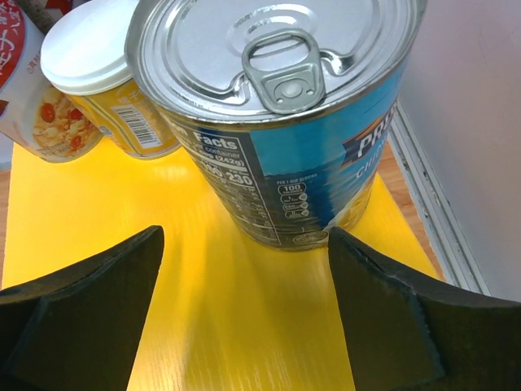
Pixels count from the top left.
### Operator question: is the blue silver-topped can to the gripper's left in this view? Answer yes or no.
no

### Give the depth of the blue silver-topped can relative to the camera. Report lengths in m.
The blue silver-topped can has a depth from the camera of 0.072 metres.

### How far apart sideways are the gripper tips and the lid at pixel (221, 61), and in what direction, in m?
The left-right offset of the lid at pixel (221, 61) with respect to the end effector is 0.003 metres left.

